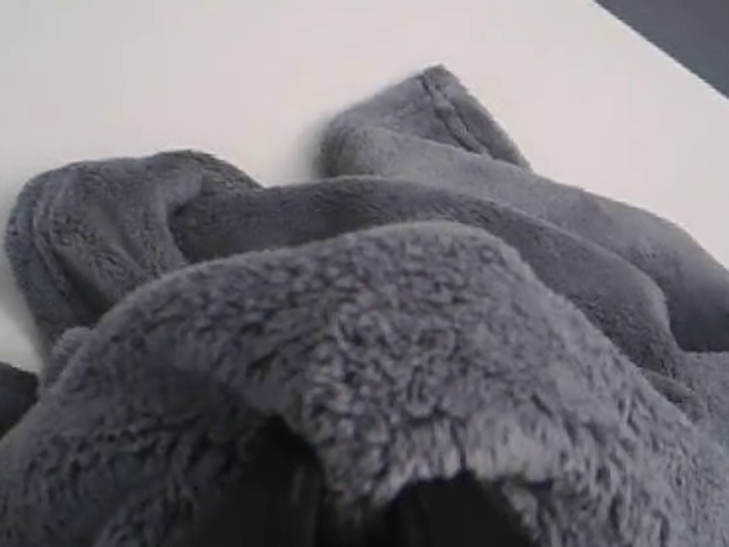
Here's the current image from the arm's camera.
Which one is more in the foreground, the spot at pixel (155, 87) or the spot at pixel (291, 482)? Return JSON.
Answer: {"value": "spot at pixel (291, 482)"}
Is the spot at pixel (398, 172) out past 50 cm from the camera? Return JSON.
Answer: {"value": false}
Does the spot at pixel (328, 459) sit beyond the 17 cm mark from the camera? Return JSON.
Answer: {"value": false}
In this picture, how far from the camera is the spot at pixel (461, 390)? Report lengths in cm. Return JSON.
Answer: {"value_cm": 10}
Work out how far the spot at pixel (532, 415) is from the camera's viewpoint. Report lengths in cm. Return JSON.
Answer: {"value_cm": 10}
